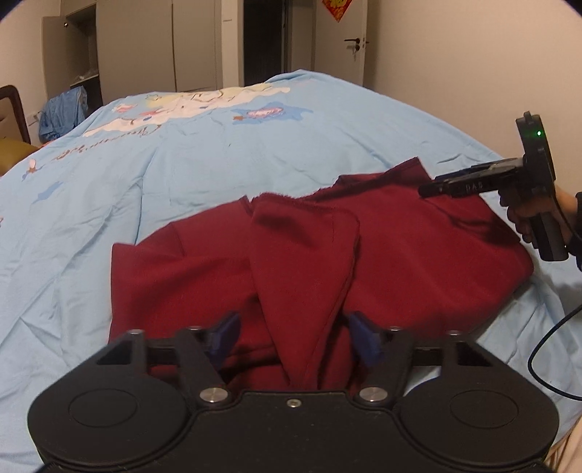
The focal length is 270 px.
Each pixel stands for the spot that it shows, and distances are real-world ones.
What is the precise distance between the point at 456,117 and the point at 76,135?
87.83 inches

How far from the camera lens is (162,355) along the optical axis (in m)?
0.088

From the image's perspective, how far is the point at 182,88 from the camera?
2205 mm

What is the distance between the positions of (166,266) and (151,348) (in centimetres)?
14.5

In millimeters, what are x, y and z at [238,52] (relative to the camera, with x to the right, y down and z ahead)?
(-567, -1999, 2158)

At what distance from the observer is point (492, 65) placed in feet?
3.360

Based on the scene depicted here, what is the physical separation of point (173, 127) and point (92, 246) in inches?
23.10

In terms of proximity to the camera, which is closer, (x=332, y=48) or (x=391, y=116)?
(x=391, y=116)

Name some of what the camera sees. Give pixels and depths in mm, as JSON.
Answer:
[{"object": "light blue printed cotton bedsheet", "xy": [181, 174], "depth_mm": 439}]

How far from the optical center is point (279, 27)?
3095 mm

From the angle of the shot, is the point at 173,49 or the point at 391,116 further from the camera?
the point at 173,49

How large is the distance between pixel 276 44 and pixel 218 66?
1.780m

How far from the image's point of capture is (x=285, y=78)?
1.402 metres

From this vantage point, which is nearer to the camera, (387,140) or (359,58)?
(387,140)

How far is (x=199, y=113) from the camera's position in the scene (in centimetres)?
84.7

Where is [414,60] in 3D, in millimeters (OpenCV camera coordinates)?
(966, -1545, 1649)

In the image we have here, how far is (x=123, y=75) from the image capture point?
6.122ft

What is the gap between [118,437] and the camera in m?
0.038
